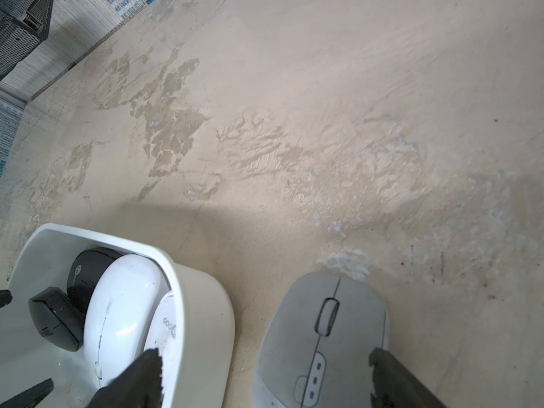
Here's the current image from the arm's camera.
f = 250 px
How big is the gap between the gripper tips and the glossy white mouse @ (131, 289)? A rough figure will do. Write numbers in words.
Fifteen centimetres.

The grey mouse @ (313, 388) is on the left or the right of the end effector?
Right.

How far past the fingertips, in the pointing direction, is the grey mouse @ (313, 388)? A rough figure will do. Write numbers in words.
One centimetre.

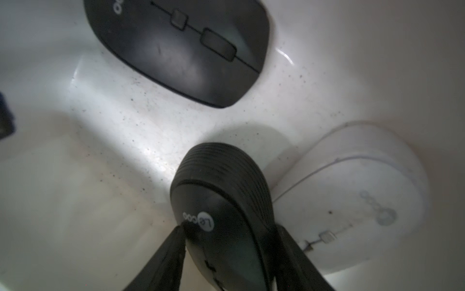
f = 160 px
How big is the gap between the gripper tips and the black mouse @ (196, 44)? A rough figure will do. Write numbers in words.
Ten centimetres.

